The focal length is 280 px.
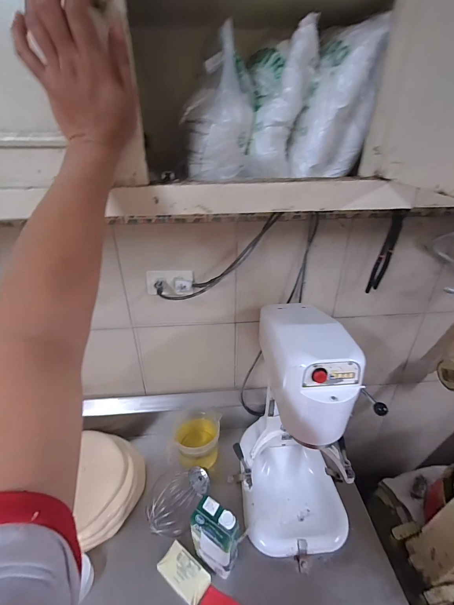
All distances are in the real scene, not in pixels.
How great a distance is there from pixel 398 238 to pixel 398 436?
0.908 metres

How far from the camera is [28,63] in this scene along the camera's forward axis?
0.301 metres

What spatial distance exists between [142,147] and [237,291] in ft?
1.487

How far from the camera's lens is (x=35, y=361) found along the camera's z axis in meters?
0.211

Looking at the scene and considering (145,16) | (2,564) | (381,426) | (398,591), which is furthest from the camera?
(381,426)

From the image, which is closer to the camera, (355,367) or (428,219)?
(355,367)

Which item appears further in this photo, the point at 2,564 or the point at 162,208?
the point at 162,208

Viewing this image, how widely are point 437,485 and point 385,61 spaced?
1.093 m

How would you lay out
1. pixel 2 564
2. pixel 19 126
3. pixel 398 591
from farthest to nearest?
pixel 398 591 → pixel 19 126 → pixel 2 564

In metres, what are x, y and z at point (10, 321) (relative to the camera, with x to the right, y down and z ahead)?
(-0.167, 0.015, 0.217)

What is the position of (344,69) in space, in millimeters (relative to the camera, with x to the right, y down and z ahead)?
(183, -363, 436)

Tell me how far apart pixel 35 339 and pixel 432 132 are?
53.5 cm

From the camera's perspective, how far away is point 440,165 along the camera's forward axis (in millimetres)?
395

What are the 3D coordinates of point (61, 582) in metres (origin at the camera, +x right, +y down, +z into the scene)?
(-0.092, 0.157, 0.157)

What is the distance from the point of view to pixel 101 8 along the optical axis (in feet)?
1.047

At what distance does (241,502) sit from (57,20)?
989 millimetres

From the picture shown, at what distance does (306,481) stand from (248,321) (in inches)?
19.39

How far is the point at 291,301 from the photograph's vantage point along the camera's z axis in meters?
0.801

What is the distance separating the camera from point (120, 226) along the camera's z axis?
0.667 metres

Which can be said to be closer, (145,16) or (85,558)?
(145,16)

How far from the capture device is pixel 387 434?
45.69 inches

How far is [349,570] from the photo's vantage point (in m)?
0.649

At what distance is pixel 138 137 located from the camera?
0.385 metres
